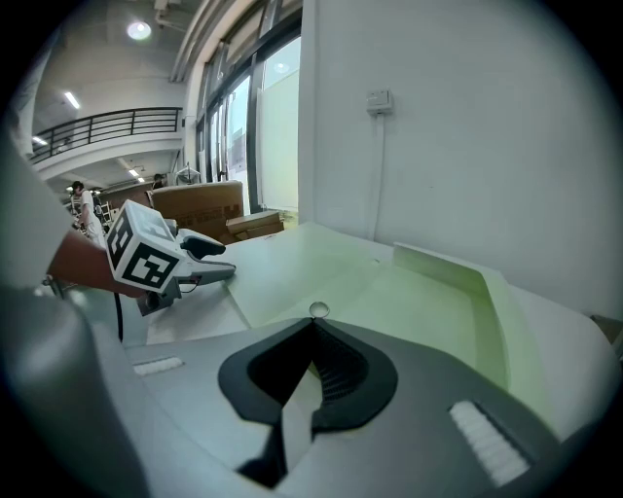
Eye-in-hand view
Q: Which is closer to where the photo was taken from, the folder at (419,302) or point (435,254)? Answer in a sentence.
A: Between the folder at (419,302) and point (435,254), the one more in the foreground is the folder at (419,302).
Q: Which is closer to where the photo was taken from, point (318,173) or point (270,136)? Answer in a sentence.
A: Between point (318,173) and point (270,136), the one more in the foreground is point (318,173).
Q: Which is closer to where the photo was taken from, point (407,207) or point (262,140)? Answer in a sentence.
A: Between point (407,207) and point (262,140), the one more in the foreground is point (407,207).
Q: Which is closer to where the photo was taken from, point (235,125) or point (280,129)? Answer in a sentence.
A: Between point (235,125) and point (280,129), the one more in the foreground is point (280,129).
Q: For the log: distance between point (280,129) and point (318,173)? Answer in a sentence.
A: The vector from point (280,129) to point (318,173) has a length of 85.8 centimetres.
